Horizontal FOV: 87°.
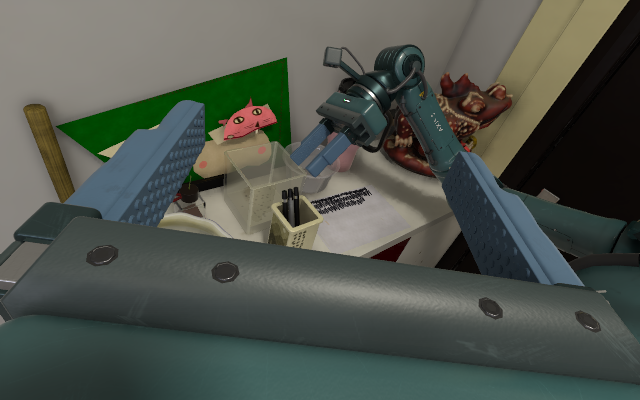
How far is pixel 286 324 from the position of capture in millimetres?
54

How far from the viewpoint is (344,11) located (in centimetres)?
64.0

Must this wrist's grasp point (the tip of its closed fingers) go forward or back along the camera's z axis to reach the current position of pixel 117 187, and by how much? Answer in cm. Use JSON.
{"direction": "back", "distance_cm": 6.2}

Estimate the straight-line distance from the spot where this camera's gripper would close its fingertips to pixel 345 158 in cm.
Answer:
65.7

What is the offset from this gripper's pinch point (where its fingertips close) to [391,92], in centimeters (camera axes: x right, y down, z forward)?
(10.0, -13.4, 34.4)

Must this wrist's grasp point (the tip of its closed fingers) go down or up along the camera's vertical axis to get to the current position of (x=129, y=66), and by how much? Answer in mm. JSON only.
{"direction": "up", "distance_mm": 169}

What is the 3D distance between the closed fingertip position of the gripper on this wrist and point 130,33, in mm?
456

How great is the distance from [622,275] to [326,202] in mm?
511

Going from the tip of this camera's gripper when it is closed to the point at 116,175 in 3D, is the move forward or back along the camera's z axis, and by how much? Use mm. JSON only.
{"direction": "back", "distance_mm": 58}

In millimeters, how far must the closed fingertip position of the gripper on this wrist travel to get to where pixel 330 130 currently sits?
406

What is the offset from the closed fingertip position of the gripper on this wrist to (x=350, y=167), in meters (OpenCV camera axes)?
(0.072, -0.059, 0.710)

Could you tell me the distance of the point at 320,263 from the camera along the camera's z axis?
6.5 cm

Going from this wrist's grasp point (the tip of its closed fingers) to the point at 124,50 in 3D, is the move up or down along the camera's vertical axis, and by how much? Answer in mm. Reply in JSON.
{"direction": "up", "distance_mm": 185}

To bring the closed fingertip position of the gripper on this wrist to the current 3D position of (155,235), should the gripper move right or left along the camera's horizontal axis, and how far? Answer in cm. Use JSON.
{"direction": "left", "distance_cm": 3.6}

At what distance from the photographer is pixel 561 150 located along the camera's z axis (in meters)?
0.79

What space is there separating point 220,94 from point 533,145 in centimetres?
73.2

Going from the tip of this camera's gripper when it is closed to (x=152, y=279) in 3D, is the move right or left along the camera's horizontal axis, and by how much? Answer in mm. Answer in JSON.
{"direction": "left", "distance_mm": 33}

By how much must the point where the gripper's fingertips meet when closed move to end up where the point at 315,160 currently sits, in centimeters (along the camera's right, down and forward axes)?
(-1.2, -3.3, 33.4)

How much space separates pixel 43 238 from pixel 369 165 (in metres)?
0.84

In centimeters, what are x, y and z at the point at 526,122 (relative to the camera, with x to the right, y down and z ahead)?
(50.0, -18.8, 81.7)
